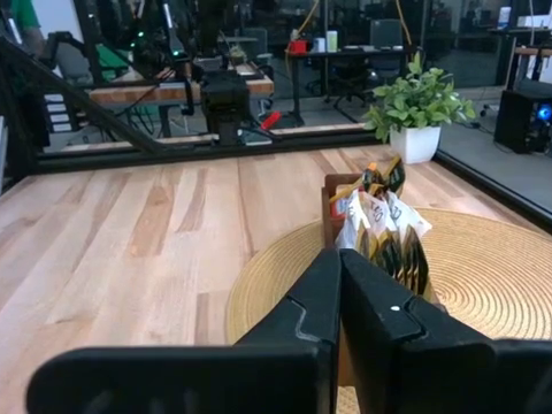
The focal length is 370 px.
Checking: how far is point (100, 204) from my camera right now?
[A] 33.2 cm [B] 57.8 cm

B

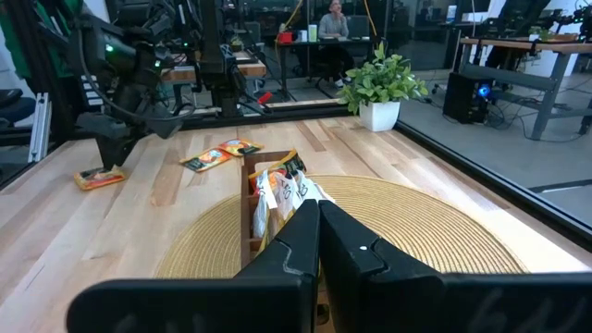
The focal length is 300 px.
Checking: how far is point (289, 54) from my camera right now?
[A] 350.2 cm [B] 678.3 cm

A

